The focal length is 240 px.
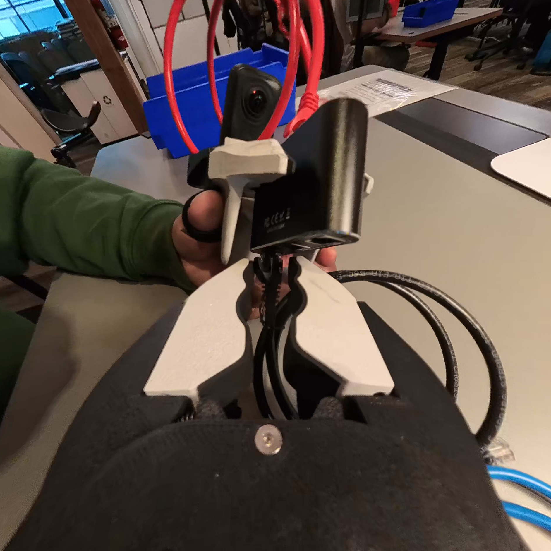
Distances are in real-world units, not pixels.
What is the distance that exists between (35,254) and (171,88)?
24.9cm

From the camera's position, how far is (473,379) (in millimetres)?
167

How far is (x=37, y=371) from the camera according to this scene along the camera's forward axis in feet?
0.739

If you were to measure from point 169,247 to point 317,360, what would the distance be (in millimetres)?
204

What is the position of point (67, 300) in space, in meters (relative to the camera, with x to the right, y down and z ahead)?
(-0.247, 0.030, 0.278)

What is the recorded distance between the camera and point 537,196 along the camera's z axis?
0.865ft

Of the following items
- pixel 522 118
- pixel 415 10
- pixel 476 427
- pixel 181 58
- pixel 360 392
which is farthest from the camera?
pixel 181 58

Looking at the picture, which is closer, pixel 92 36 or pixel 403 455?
pixel 403 455

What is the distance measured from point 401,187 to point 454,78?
12.458 ft

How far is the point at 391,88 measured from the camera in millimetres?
522

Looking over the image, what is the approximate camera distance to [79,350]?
233 millimetres

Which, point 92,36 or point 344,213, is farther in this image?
point 92,36

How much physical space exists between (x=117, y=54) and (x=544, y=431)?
3212 mm

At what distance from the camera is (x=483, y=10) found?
1.726 m

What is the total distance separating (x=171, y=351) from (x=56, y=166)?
33.6cm

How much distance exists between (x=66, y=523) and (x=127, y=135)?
4130mm

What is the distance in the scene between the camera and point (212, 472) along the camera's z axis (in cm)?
4.5

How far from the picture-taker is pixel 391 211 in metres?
0.286

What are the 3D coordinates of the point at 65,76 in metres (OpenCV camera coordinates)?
(-2.437, -2.316, 2.738)

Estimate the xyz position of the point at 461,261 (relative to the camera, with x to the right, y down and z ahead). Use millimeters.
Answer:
(179, -13, 228)

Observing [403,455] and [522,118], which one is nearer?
[403,455]

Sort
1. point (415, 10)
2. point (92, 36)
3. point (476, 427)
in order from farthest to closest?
point (92, 36)
point (415, 10)
point (476, 427)

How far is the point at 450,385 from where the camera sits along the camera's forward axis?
127 millimetres
